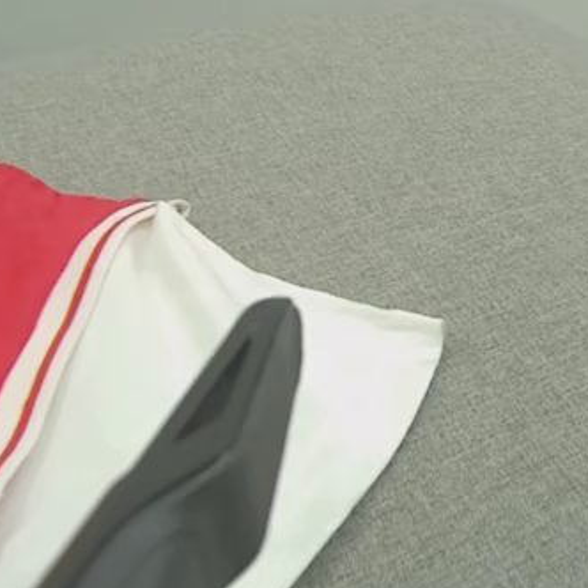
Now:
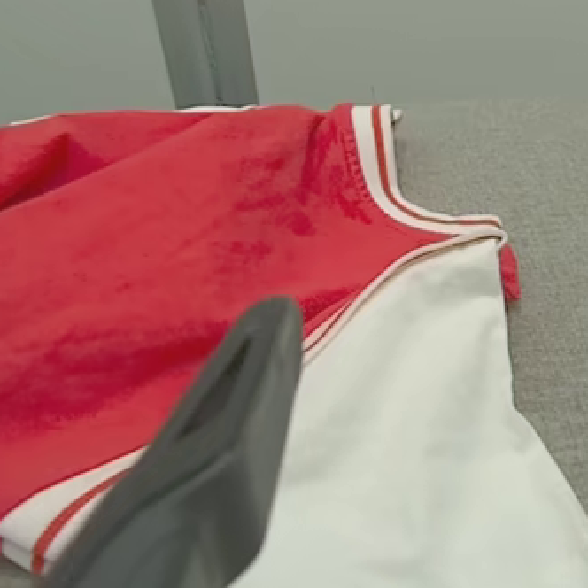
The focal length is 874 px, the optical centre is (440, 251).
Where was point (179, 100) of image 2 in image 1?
out of view
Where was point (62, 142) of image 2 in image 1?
out of view
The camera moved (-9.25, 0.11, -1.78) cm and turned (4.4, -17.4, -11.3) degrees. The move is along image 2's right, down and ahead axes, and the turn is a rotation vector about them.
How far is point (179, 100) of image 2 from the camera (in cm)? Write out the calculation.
In image 1: out of view, so can't triangulate
Depth ≈ 78.2 cm
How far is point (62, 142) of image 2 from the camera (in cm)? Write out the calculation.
In image 1: out of view, so can't triangulate
Depth ≈ 35.0 cm
